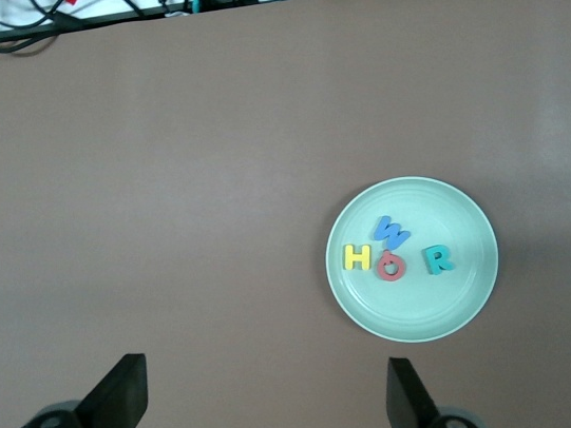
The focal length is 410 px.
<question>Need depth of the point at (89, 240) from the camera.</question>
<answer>Estimated at 22.7 in.</answer>
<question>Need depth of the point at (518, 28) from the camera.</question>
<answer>Estimated at 18.9 in.</answer>
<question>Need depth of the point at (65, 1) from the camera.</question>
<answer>Estimated at 22.4 in.</answer>
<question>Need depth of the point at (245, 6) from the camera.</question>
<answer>Estimated at 20.9 in.</answer>
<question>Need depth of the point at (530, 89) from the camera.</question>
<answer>Estimated at 18.9 in.</answer>
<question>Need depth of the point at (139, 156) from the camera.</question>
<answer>Estimated at 22.1 in.</answer>
